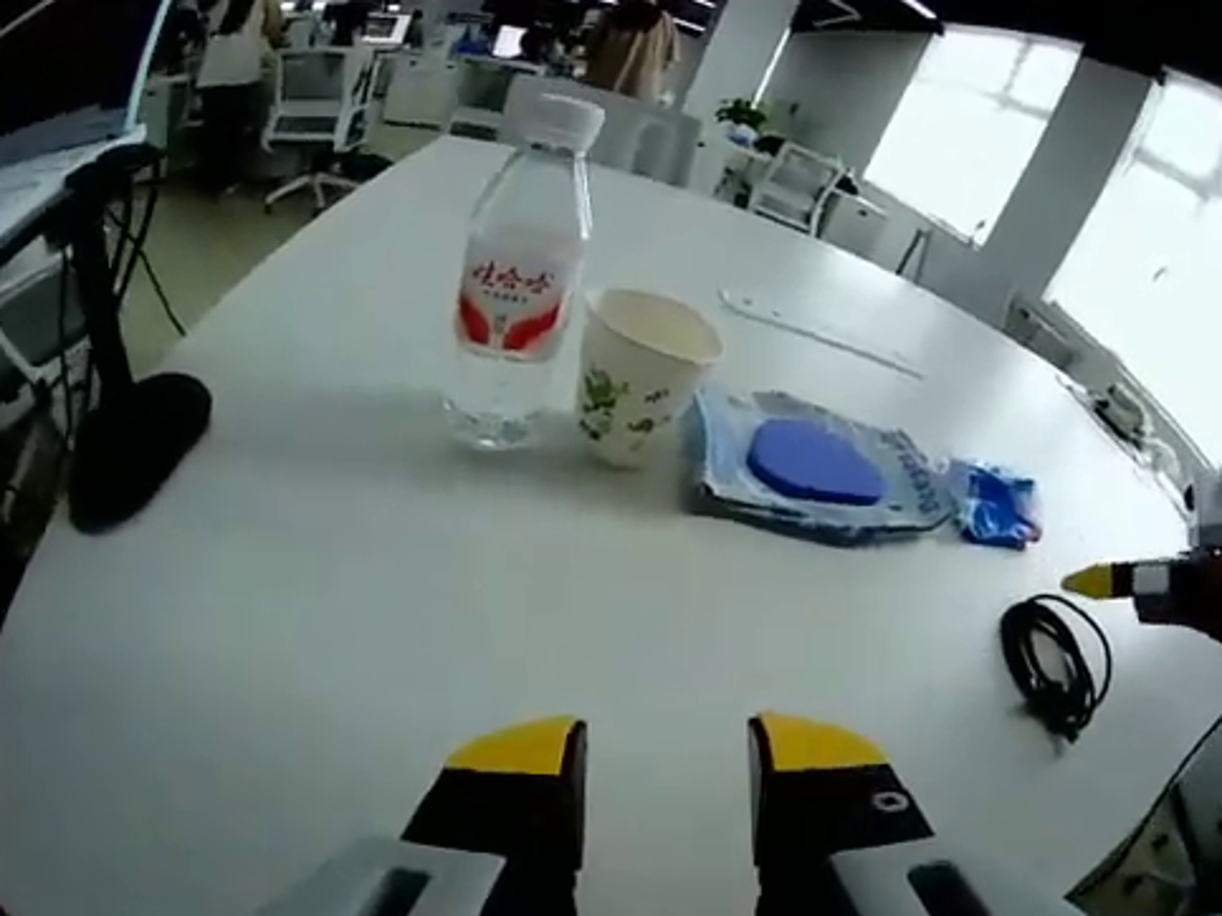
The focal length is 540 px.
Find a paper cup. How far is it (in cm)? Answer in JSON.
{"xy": [643, 375], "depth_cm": 24.7}
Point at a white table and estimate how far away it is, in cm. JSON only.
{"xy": [299, 568], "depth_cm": 18.1}
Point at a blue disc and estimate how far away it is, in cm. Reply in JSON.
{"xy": [813, 464], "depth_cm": 34.2}
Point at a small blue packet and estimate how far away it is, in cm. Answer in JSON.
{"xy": [995, 502], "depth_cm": 42.4}
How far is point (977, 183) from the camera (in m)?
2.79
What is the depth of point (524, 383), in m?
0.24
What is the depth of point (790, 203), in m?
3.04
